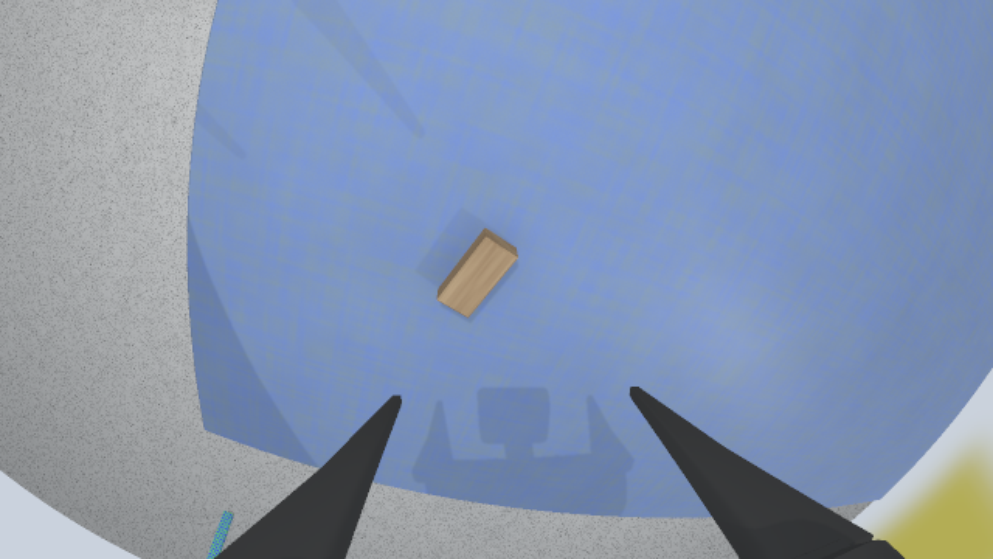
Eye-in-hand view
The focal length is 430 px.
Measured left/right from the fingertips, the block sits 1.5 cm to the left.
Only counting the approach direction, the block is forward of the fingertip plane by 6.2 cm.
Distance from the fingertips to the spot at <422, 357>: 10.7 cm.
